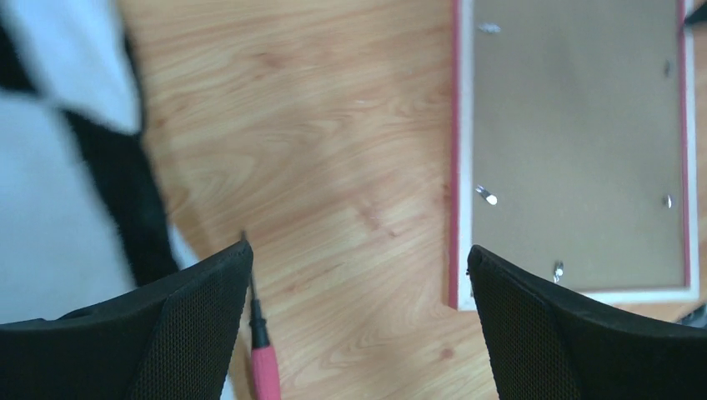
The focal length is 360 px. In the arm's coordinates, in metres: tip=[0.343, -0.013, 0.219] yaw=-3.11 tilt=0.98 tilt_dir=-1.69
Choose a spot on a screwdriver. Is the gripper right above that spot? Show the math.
Screwdriver: pixel (263, 360)
Spot straight below the gripper: (313, 240)
Error right in the picture ≈ -0.043 m
Error up in the picture ≈ -0.107 m
Picture right, in the arm's axes = (cos(yaw), sin(yaw)) = (cos(-3.11), sin(-3.11)) = (-1.000, -0.032)
Picture up, in the arm's axes = (-sin(yaw), cos(yaw)) = (0.032, -1.000)
Move = error right * picture right + error up * picture up = -0.043 * (-1.000, -0.032) + (-0.107) * (0.032, -1.000) = (0.040, 0.108) m
New position = tip + move = (0.343, -0.013) + (0.040, 0.108) = (0.383, 0.095) m
Distance to move = sqrt(0.040^2 + 0.108^2) = 0.115 m
Lined up (within 0.02 m)? 0.115 >= 0.02, so no
